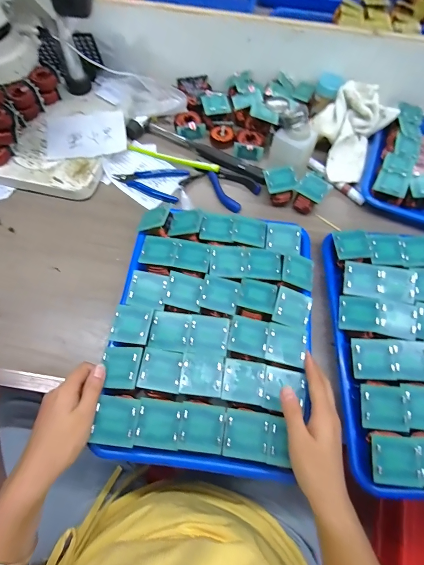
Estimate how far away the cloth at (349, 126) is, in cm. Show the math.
Opposite edges: (378, 87), (326, 175)
Physical span parallel to the image plane ≈ 17.5 cm
Span in pixels = √((378 − 326)² + (175 − 87)²) = 102 px
Focal length ≈ 310 px
Distance from the camera = focal length × physical span / span in pixels = 310 × 17.5 / 102 = 53.2 cm
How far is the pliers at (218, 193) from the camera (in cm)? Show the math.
Opposite edges: (182, 181), (240, 212)
Physical span parallel to the image plane ≈ 10.8 cm
Span in pixels = √((240 − 182)² + (212 − 181)²) = 66 px
Distance from the camera = focal length × physical span / span in pixels = 310 × 10.8 / 66 = 50.7 cm
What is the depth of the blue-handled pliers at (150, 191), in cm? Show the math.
Opposite edges: (113, 177), (189, 172)
Physical span parallel to the image plane ≈ 12.8 cm
Span in pixels = √((189 − 113)² + (177 − 172)²) = 76 px
Distance from the camera = focal length × physical span / span in pixels = 310 × 12.8 / 76 = 52.2 cm
